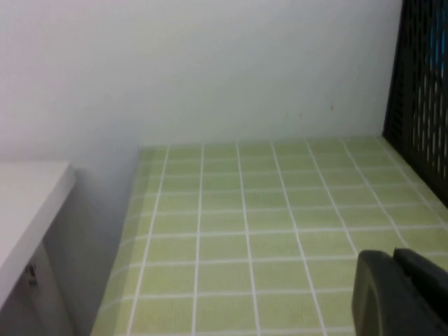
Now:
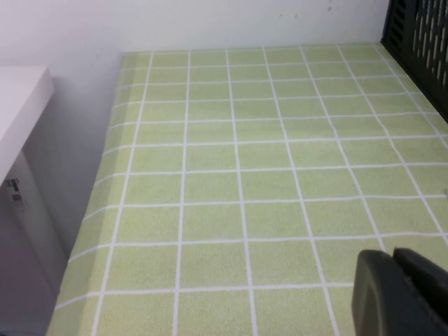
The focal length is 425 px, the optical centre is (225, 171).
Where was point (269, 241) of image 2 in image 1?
out of view
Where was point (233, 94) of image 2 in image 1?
[244, 185]
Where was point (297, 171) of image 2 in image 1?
[307, 262]
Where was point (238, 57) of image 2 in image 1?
[248, 150]
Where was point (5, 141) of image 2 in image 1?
[27, 232]
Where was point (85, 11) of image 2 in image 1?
[108, 112]
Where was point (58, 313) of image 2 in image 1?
out of view
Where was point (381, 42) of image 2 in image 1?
[382, 135]
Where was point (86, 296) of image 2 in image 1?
out of view
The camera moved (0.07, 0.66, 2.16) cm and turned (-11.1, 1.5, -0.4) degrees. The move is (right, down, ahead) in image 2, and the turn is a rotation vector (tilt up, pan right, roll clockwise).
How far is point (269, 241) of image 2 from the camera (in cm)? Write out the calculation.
Same point in image 1: out of view, so can't triangulate
Depth by eye ≈ 32.4 cm
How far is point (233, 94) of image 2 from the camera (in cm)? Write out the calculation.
Same point in image 1: (244, 185)
Lens distortion: small
Without the rotation = (244, 185) rotated by (11.1, -1.5, 0.4) degrees = (233, 102)
Parallax in y = 102 - 94 = 8 px, too small to triangulate
Depth by eye ≈ 49.3 cm
